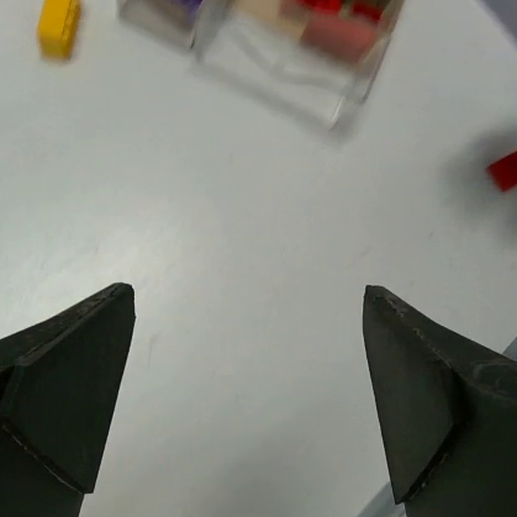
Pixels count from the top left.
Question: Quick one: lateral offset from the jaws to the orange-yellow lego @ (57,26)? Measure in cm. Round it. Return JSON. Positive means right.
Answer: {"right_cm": -17}

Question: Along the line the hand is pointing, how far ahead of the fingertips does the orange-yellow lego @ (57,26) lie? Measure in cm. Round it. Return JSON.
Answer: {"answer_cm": 30}

